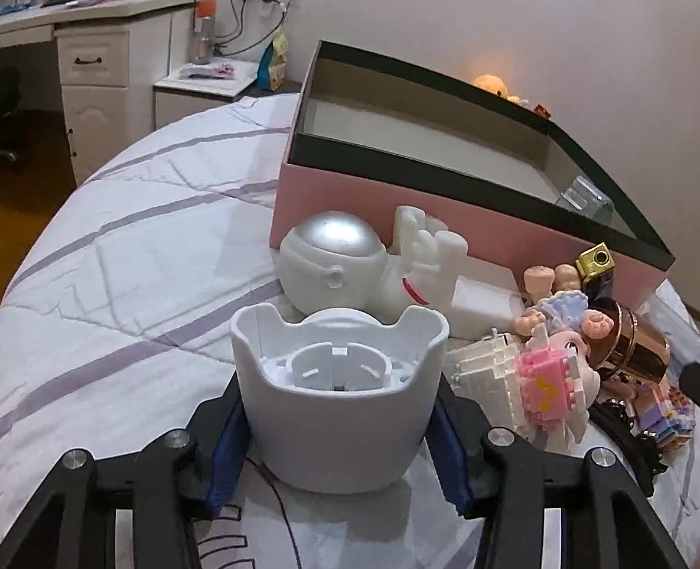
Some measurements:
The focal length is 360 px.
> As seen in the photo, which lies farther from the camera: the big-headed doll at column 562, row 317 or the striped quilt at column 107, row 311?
the big-headed doll
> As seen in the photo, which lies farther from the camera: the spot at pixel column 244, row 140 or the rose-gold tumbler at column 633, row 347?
the spot at pixel column 244, row 140
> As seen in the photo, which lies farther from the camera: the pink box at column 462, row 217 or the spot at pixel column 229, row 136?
the spot at pixel column 229, row 136
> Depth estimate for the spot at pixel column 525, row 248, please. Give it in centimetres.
Around 17.4 cm.
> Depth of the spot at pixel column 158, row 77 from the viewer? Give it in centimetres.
Looks like 94.3 cm.
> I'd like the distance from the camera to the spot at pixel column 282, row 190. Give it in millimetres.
148 mm, roughly.
